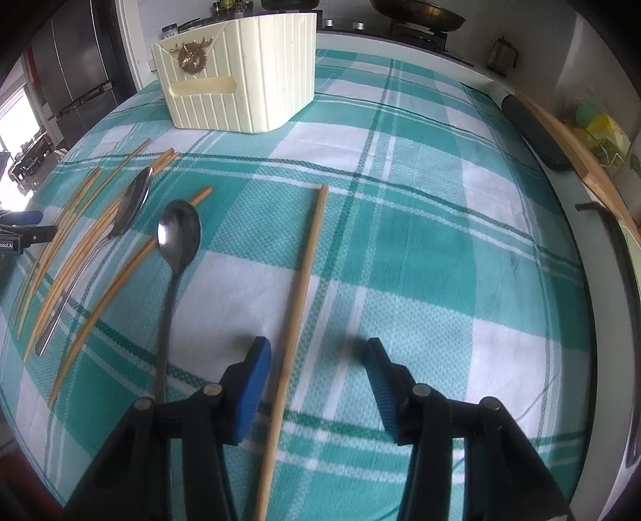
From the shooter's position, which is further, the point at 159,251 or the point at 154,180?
the point at 154,180

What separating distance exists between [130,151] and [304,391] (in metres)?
0.335

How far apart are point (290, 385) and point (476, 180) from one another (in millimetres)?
244

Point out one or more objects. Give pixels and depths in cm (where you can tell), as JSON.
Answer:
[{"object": "wooden board", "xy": [577, 156]}, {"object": "spoon", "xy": [178, 237], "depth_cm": 13.9}, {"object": "cream utensil holder", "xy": [240, 76], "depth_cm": 15.5}, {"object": "pan", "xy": [416, 15]}, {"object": "lone chopstick", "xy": [304, 273], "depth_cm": 14.2}]

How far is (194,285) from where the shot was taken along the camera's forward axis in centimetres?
14.0

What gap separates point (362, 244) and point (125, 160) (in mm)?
291

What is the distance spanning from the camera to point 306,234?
0.158 metres

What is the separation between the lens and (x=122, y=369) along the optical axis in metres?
0.111

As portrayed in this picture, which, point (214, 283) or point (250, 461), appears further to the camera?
point (214, 283)

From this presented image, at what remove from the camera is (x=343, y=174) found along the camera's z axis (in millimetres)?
186

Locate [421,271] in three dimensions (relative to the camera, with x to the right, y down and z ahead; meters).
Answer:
(0.067, -0.004, 0.147)

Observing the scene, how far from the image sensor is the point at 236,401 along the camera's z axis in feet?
0.224

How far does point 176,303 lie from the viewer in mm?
133

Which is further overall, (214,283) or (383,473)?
(214,283)

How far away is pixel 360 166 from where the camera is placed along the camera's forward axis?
0.628 ft

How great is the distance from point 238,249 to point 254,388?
93 mm

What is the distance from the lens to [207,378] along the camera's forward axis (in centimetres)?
11.5

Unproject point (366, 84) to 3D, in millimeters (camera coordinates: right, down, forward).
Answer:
(80, -306, 298)
